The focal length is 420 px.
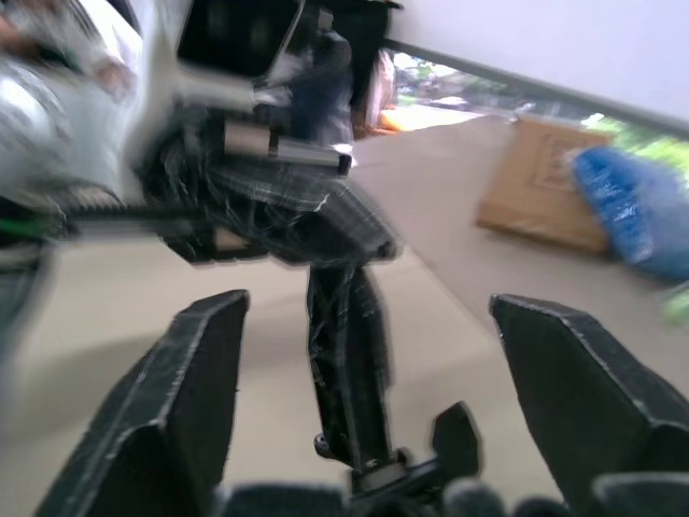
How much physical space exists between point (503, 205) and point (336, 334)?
43.2 centimetres

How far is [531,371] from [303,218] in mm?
60

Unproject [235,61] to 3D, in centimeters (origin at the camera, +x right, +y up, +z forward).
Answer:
(-3.7, 6.6, 14.2)

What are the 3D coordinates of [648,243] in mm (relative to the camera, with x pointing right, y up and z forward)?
(301, 14, 414)

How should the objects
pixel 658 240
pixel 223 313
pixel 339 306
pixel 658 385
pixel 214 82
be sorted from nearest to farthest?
1. pixel 658 385
2. pixel 223 313
3. pixel 339 306
4. pixel 214 82
5. pixel 658 240

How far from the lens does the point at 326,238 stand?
9.7 cm

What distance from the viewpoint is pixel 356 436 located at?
12.7cm

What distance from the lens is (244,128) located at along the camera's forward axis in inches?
5.50

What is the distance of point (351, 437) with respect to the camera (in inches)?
5.02

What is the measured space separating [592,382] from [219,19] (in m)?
0.140

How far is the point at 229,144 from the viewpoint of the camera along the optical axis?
136 millimetres

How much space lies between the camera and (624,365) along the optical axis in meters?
0.066

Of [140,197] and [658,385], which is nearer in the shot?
[658,385]

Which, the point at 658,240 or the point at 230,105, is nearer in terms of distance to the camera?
the point at 230,105

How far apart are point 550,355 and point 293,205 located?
0.064 m

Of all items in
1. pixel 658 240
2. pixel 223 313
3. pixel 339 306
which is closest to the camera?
pixel 223 313

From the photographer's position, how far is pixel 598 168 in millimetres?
452

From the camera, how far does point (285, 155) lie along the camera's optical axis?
155 mm

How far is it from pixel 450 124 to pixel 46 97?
0.749m

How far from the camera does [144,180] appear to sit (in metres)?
0.142

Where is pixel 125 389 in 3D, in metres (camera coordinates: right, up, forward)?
(-0.033, -0.019, 0.062)

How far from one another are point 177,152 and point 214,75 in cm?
2.9
